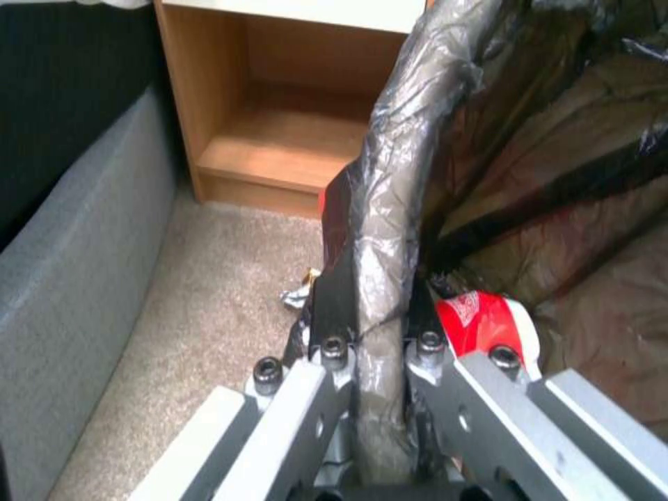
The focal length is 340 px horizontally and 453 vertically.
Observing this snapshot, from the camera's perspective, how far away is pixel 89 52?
0.399 meters

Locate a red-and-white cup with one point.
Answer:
(481, 319)

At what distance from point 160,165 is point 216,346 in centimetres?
24.1

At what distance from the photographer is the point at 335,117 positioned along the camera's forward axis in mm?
736

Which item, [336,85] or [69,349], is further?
[336,85]

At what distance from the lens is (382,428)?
0.096 meters

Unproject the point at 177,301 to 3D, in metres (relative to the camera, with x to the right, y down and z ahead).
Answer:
(-0.244, 0.060, 0.540)

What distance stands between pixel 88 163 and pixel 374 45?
0.570m

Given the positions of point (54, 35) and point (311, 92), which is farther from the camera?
point (311, 92)

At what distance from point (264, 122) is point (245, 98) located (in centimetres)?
8.8

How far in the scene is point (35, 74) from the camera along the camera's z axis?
0.339 m

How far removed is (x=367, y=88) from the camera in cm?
78.6

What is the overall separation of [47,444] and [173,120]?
41.1 cm

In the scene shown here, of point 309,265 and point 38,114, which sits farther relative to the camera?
point 309,265

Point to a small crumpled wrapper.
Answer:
(299,291)

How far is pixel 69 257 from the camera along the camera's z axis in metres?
0.370

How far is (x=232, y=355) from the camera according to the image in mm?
495

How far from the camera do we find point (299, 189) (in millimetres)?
616

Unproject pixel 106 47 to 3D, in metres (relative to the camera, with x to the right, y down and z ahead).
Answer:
(-0.281, -0.190, 0.423)
